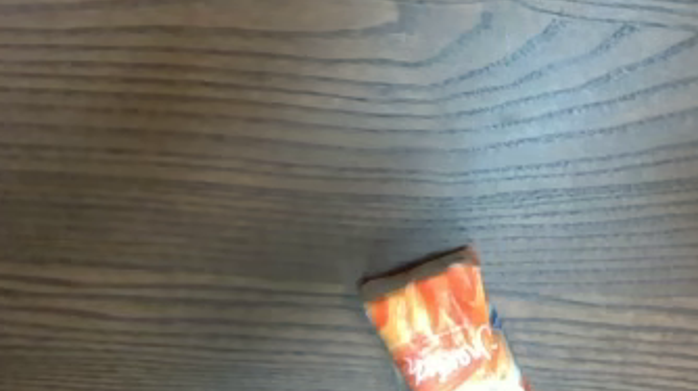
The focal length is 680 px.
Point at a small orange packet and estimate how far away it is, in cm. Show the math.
Pixel: (427, 302)
Edge pixels: (397, 368), (499, 329)
Size in pixels = sqrt((499 - 397)**2 + (368 - 329)**2) = 109 px
True size ~ 4.4 cm
Distance from the camera = focal length * true size / size in pixels = 680 * 4.4 / 109 = 27.4 cm
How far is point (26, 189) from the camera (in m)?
0.288
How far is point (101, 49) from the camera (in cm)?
28.2
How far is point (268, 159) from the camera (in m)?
0.293
